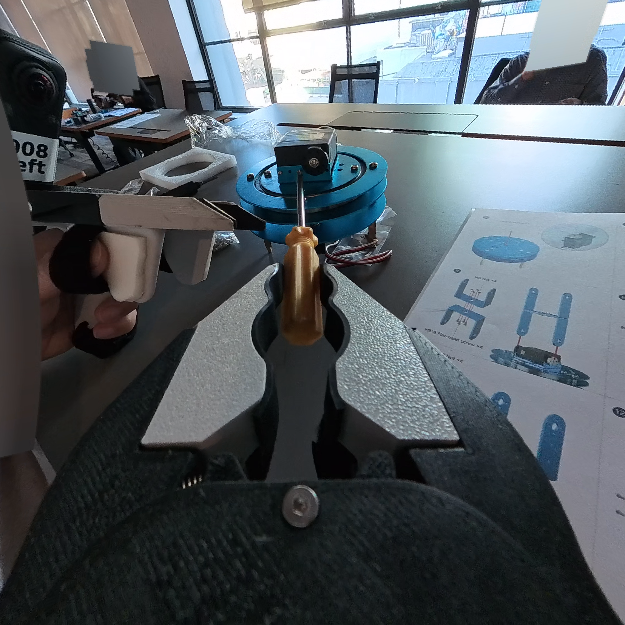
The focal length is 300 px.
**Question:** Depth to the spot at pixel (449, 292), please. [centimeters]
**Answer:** The depth is 23.0 centimeters.

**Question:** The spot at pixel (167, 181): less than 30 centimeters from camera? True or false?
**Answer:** false

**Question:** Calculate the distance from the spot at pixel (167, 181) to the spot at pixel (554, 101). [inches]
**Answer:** It comes to 84.5 inches.

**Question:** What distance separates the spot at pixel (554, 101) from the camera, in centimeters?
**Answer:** 161.0 centimeters, roughly.

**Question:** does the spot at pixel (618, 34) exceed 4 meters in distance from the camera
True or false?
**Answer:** false

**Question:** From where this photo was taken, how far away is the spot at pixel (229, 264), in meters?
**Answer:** Looks like 0.291 meters.

